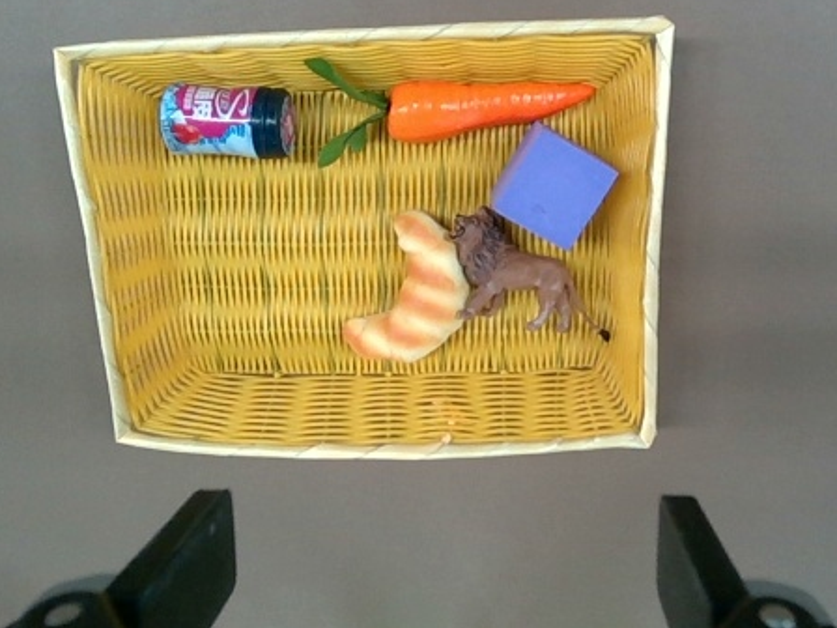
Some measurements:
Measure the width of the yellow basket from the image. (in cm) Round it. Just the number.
38
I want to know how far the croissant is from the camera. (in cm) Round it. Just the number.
52
